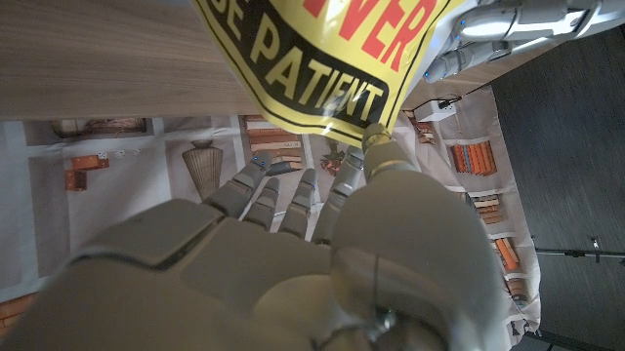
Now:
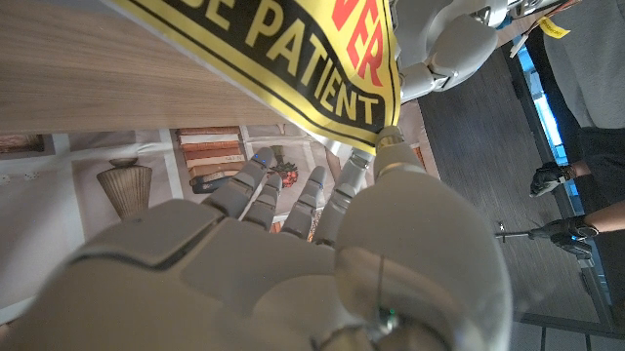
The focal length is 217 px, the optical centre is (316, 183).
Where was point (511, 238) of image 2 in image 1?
[609, 258]
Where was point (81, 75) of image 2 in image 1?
[177, 65]
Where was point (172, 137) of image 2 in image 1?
[240, 123]
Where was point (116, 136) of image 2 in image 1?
[197, 120]
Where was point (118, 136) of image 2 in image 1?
[198, 121]
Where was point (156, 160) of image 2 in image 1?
[227, 143]
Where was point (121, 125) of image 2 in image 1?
[201, 110]
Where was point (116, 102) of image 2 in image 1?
[200, 90]
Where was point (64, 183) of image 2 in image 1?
[160, 159]
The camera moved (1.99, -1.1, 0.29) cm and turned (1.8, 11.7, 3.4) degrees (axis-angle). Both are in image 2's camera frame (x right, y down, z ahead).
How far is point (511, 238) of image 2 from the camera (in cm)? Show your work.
In image 1: (609, 258)
Lens distortion: small
Corrected for the turn = (609, 258) rotated by (-1.8, -11.7, -3.4) degrees = (515, 236)
Disparity in x = 515 - 511 = 4 px, too small to triangulate
Estimated depth: about 169.0 cm
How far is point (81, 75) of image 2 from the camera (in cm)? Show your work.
In image 1: (177, 65)
Lens distortion: small, but non-square pixels can throw off triangulation
Estimated depth: about 26.1 cm
